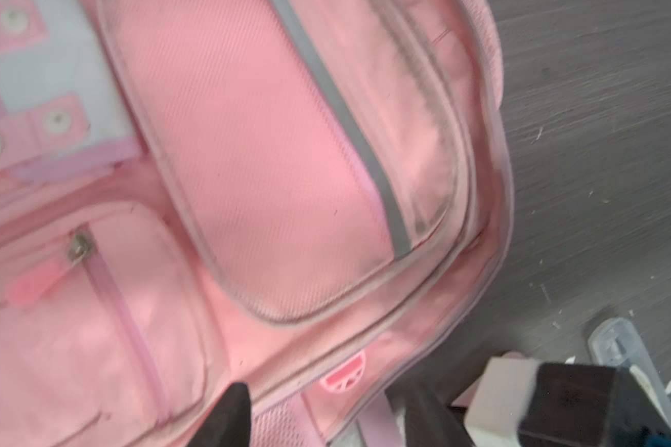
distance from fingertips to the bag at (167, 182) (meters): 0.133
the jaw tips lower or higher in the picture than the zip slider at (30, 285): lower
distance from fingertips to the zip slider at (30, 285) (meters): 0.154
